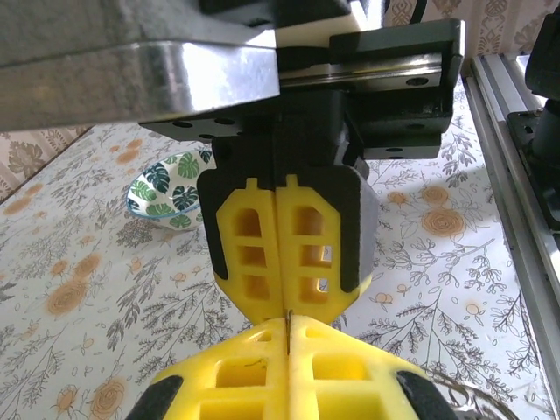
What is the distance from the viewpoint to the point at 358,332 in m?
0.271

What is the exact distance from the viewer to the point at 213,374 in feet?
0.222

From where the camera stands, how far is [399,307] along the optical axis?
0.279m

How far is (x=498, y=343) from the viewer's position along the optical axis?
24.3cm

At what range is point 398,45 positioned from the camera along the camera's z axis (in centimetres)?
9.1

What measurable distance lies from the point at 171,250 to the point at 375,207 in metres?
0.314

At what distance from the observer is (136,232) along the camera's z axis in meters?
0.422

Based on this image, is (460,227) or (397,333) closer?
(397,333)

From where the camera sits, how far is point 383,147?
5.17 inches

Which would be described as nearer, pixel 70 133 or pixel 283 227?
pixel 283 227

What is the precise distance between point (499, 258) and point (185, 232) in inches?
12.70

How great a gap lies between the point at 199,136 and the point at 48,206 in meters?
0.503

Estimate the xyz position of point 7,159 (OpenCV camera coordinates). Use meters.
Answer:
(-0.467, -0.086, 0.571)

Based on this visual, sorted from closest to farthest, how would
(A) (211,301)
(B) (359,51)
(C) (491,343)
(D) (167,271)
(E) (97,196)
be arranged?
(B) (359,51)
(C) (491,343)
(A) (211,301)
(D) (167,271)
(E) (97,196)

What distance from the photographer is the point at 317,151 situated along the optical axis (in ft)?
0.321

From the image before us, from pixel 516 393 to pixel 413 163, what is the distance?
0.260 meters

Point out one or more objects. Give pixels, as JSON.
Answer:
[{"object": "metal plate", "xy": [132, 71]}]

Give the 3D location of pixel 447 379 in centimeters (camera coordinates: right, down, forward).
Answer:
(11.3, 11.6, 23.3)
